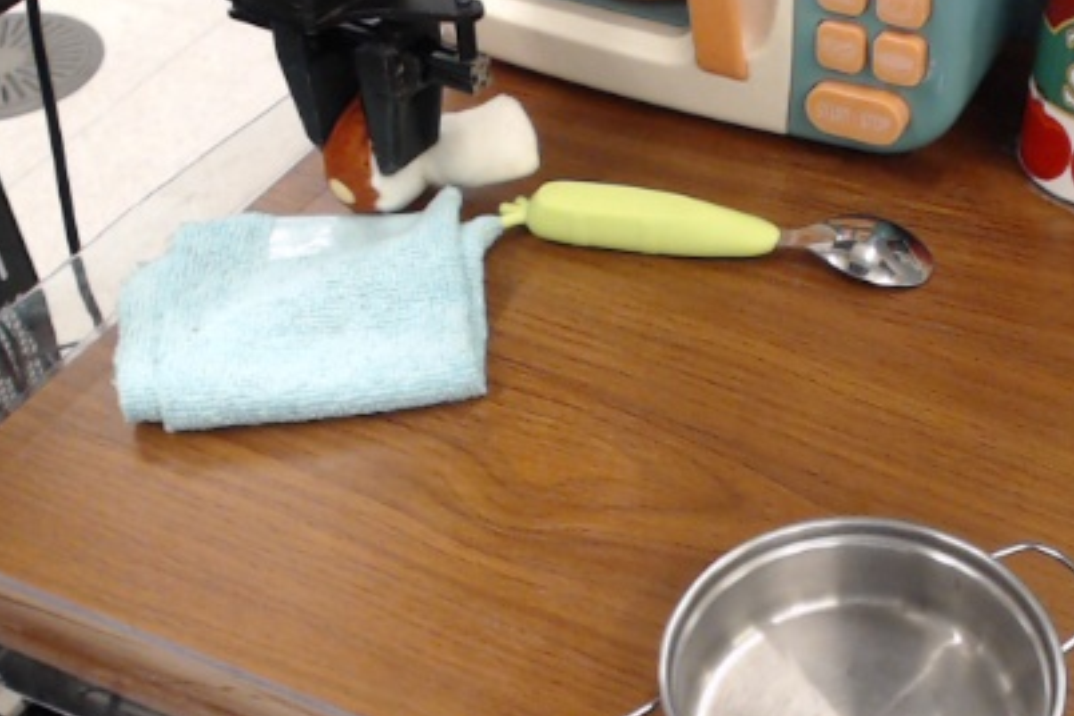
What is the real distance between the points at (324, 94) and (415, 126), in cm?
3.3
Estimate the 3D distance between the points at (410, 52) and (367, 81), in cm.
1.8
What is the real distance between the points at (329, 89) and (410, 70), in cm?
4.5
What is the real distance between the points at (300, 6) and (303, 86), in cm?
5.5
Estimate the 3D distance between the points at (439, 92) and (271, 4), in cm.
6.7
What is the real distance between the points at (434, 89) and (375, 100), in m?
0.025
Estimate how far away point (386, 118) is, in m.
0.538
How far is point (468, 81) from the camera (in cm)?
52.3
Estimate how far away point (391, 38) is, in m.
0.523
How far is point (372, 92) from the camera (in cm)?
53.3
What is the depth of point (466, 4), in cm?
51.1
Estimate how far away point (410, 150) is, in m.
0.561
